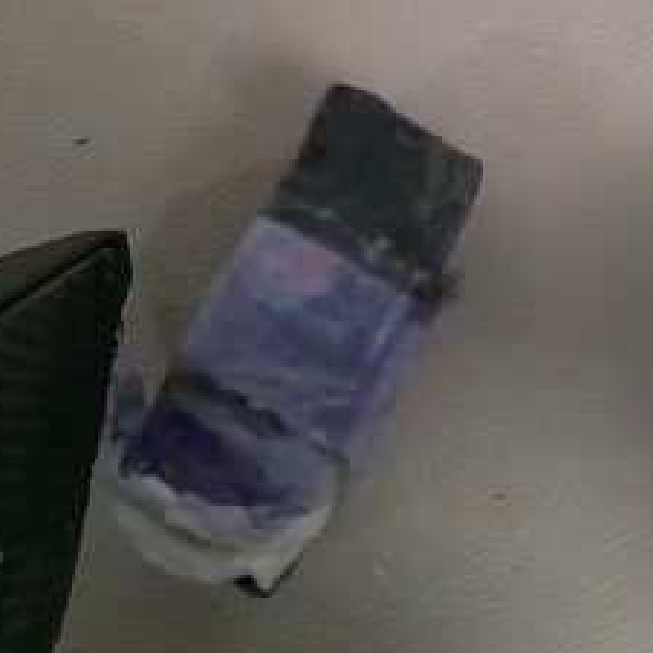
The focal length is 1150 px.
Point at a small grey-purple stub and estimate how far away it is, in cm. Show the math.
Position in the image: (293, 342)
Edges: (151, 562), (423, 129)
Size in the image = sqrt((423 - 151)**2 + (562 - 129)**2) = 511 px
True size ~ 4.0 cm
Depth = focal length * true size / size in the image = 1150 * 4.0 / 511 = 9.0 cm
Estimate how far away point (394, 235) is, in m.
0.090
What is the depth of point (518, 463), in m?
0.101
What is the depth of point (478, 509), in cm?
10.0
